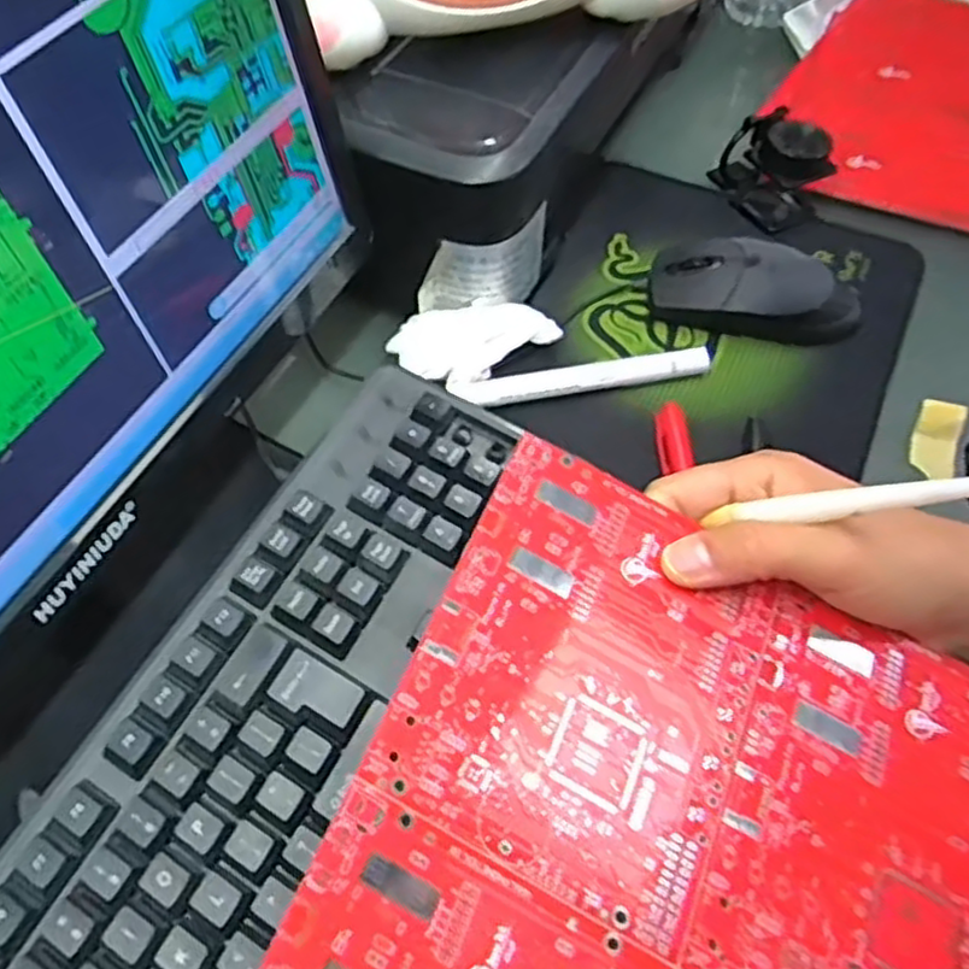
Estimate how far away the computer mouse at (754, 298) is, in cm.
47.7
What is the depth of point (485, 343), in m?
0.453
